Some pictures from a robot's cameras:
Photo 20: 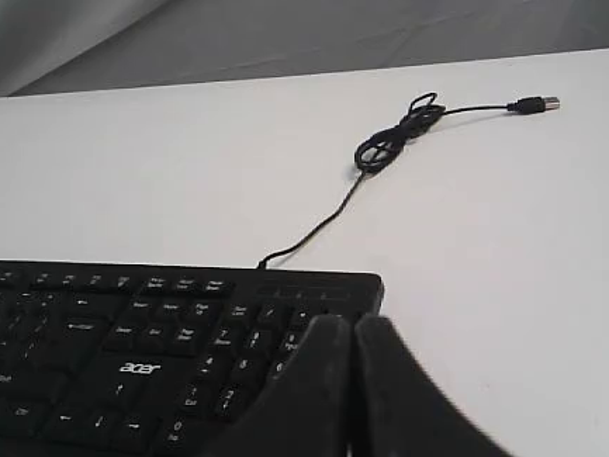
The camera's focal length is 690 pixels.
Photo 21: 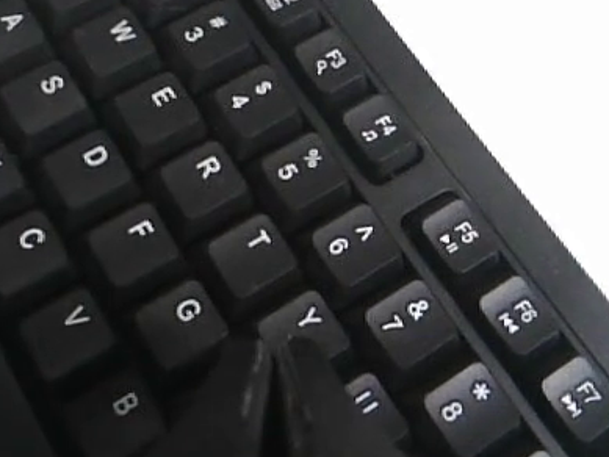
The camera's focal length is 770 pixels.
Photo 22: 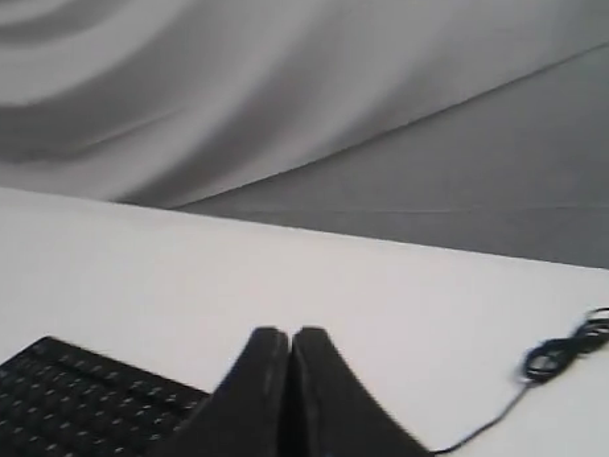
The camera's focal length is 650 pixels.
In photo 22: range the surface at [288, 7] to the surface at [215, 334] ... 60.3 cm
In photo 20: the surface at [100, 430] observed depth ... 33.5 cm
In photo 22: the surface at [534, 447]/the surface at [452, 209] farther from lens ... the surface at [452, 209]
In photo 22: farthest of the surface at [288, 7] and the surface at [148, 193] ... the surface at [148, 193]
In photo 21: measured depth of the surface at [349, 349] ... 14.9 cm
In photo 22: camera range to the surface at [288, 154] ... 114.4 cm
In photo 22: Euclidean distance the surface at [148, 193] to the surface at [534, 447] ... 93.5 cm
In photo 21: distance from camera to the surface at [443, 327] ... 15.2 cm
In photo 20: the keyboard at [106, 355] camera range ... 38.0 cm
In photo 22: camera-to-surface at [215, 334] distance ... 59.1 cm
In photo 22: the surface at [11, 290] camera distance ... 70.9 cm
